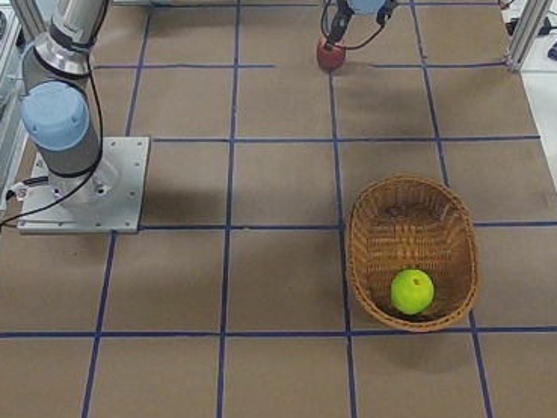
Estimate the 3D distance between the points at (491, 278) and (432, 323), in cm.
19.5
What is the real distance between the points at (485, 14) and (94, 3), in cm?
104.6
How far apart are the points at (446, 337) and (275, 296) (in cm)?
33.5
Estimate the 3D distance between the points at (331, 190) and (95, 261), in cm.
52.1
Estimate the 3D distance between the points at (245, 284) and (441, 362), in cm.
40.3
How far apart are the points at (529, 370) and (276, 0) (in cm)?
116.2
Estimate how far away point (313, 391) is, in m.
1.007
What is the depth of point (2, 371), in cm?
102.9
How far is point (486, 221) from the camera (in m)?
1.185
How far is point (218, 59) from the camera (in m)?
1.438
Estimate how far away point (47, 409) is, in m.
0.993
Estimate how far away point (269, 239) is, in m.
1.167
